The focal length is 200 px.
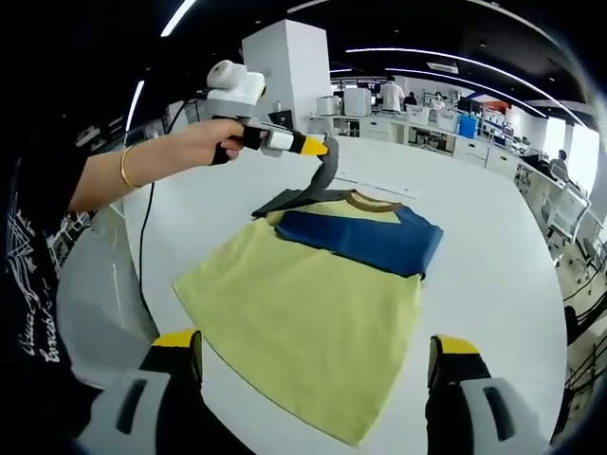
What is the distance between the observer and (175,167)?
18.0 cm

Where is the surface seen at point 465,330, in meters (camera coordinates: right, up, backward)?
(0.200, -0.116, -0.189)

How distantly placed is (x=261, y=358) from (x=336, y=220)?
10.98 inches

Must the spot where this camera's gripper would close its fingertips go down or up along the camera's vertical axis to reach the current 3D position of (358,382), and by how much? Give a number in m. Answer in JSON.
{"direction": "down", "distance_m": 0.092}

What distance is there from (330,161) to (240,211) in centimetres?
27.1

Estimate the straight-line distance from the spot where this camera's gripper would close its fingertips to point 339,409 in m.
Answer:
0.116

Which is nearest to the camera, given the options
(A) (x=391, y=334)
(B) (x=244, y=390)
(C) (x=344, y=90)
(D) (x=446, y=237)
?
(B) (x=244, y=390)

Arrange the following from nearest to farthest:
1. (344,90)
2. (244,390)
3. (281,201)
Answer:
(244,390) < (281,201) < (344,90)

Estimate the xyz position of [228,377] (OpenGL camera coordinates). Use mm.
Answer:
(-100, -158, -180)

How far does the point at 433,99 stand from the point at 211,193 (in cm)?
657.5

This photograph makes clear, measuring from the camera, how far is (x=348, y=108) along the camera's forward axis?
206.1 cm

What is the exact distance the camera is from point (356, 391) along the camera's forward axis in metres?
0.162

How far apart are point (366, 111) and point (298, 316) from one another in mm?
2586

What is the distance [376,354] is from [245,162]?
87.9cm

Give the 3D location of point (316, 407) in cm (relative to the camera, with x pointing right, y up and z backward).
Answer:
(0.3, -16.7, -15.3)

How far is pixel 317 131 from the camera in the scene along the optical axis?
284.6 cm

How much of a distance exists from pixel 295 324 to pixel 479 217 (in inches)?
19.20

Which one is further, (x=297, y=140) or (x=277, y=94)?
(x=277, y=94)

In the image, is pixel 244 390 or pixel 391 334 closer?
pixel 244 390

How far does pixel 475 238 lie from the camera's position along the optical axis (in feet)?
1.043

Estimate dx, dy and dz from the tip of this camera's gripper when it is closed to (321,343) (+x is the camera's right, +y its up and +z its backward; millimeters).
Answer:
(-2, -61, -83)

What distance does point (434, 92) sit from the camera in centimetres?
389.5

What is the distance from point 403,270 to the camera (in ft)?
0.892

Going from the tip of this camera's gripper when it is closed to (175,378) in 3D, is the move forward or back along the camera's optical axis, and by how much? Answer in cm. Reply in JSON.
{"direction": "back", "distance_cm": 7.5}

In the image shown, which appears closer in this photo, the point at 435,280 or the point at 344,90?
the point at 435,280

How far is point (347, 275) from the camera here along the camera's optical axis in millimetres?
286

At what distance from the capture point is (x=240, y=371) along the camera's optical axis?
187 millimetres
